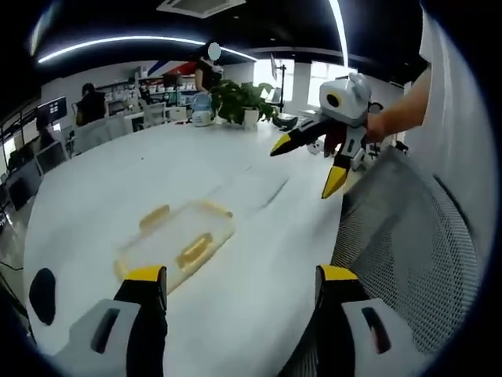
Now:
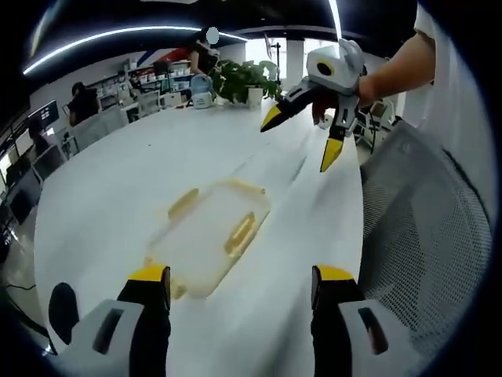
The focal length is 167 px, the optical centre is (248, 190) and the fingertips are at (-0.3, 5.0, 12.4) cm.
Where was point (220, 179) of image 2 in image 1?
[195, 198]
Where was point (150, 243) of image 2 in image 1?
[122, 247]
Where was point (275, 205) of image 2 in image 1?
[241, 228]
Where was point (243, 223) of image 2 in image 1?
[198, 242]
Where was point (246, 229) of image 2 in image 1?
[202, 248]
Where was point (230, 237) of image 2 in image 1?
[182, 253]
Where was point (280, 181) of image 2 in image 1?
[252, 206]
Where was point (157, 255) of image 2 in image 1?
[126, 259]
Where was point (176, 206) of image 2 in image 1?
[148, 219]
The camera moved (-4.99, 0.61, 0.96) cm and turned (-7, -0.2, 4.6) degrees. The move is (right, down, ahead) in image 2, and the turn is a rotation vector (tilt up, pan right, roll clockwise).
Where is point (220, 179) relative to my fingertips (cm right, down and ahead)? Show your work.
Same point in image 1: (195, 198)
Lens distortion: too large to triangulate
Estimated depth ≈ 30.5 cm
Right of the camera = (x - centre x) · depth / focal length = (220 - 248) · 30.5 / 167 = -5.1 cm
Down from the camera = (y - centre y) · depth / focal length = (179 - 190) · 30.5 / 167 = -2.0 cm
Offset = (right, down, depth) - fingertips = (-5.1, -2.0, 30.5) - (-0.3, 5.0, 12.4) = (-4.8, -7.0, 18.1) cm
Would the fingertips close on that exact spot? no
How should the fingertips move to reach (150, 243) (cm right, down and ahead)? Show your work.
Same point in image 1: (122, 247)
Lens distortion: too large to triangulate
Estimated depth ≈ 19.2 cm
Right of the camera ≈ -13.3 cm
Down from the camera ≈ 7.2 cm
Offset = (right, down, depth) - fingertips = (-13.3, 7.2, 19.2) - (-0.3, 5.0, 12.4) = (-13.0, 2.2, 6.8) cm
Would the fingertips close on that exact spot? no
